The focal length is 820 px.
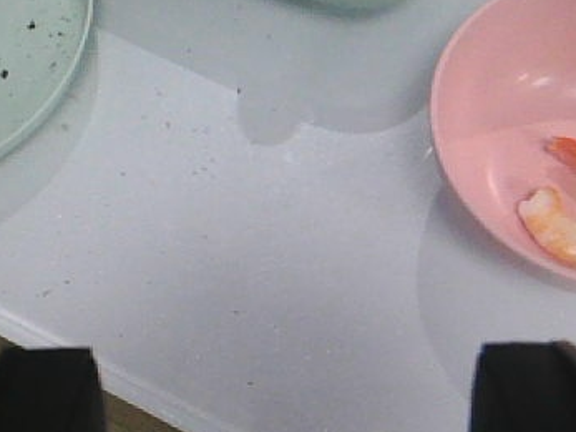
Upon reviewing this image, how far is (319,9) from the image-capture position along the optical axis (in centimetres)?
39.7

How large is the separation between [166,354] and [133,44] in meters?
0.152

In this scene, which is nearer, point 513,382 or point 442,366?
point 513,382

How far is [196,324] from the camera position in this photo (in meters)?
0.339

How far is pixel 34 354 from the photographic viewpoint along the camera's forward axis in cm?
10.3

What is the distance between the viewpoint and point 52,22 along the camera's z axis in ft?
1.281

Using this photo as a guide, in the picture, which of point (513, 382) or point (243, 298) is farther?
point (243, 298)

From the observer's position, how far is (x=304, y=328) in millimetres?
338

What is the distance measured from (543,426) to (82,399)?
53mm

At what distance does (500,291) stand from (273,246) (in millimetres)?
97

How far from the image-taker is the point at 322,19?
1.296 feet

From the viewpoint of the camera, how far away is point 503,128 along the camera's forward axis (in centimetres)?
35.6

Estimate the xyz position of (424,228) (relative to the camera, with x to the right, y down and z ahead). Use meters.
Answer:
(0.059, 0.005, 0.355)

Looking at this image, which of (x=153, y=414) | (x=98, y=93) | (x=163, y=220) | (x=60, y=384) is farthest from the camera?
(x=98, y=93)

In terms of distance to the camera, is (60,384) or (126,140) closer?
(60,384)

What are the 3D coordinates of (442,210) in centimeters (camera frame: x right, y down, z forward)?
(6.7, -0.3, 35.8)

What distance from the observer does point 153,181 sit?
363 millimetres

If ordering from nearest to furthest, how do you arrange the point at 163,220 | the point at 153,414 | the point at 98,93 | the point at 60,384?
the point at 60,384 → the point at 153,414 → the point at 163,220 → the point at 98,93

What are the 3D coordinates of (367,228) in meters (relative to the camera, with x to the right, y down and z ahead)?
(0.034, 0.005, 0.355)

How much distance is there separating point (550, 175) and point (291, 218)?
0.112 m

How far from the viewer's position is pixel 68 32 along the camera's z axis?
38.8 cm

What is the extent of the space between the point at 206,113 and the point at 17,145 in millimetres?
87

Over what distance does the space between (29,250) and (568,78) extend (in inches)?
9.64
